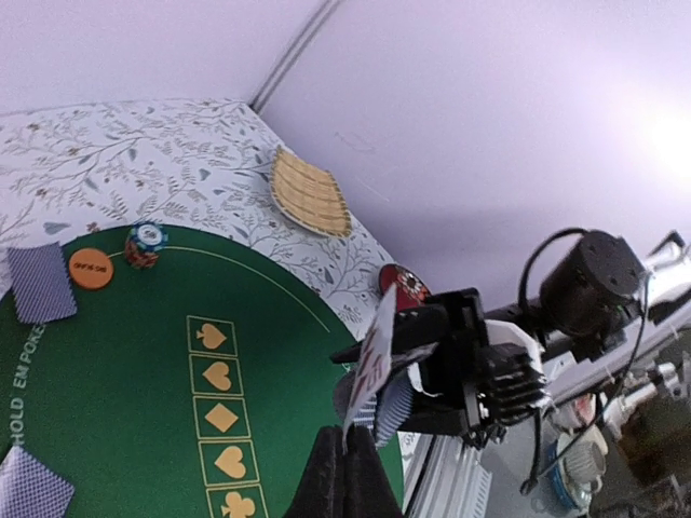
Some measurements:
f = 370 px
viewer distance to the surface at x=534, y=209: 0.663 m
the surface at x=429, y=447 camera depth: 0.470 m
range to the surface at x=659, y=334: 0.593 m
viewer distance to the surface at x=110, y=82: 0.451 m
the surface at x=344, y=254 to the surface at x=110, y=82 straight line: 0.492 m
